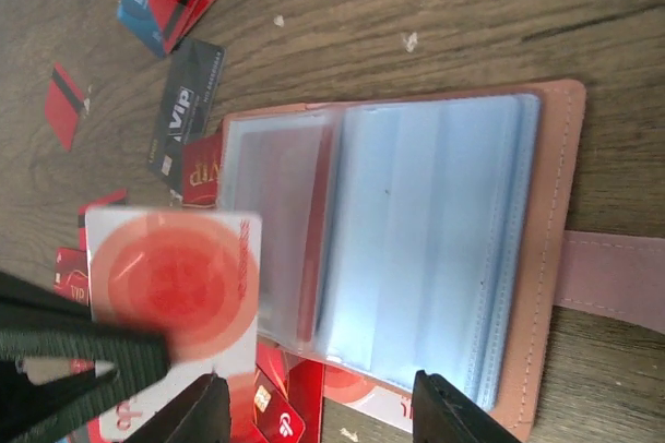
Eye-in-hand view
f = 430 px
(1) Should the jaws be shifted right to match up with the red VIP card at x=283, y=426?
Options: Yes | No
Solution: No
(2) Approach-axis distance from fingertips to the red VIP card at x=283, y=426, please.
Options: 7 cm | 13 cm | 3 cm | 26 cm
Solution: 7 cm
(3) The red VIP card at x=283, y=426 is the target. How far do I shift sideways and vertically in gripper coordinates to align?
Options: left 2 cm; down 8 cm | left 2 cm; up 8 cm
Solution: left 2 cm; down 8 cm
